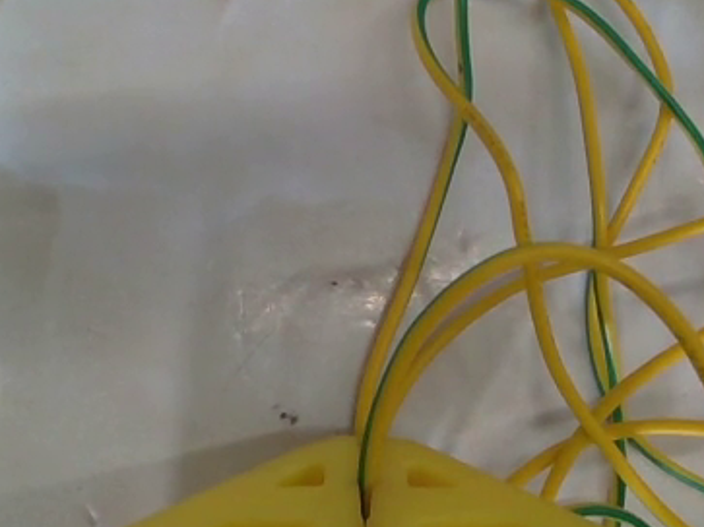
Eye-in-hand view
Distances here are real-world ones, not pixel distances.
The spot at column 567, row 214 lies at a distance from the spot at column 183, row 312 of about 5.6 centimeters.
The spot at column 107, row 247 is at a depth of 9.2 centimeters.
Along the camera's viewing axis, the spot at column 4, row 351 is 8.8 centimeters out.
Taking depth into account, the spot at column 4, row 351 and the spot at column 334, row 4 are 6.0 centimeters apart.
The z-distance from the camera to the spot at column 567, row 214 is 11.1 centimeters.
Seen from the camera, the spot at column 334, row 4 lies at a depth of 10.2 centimeters.
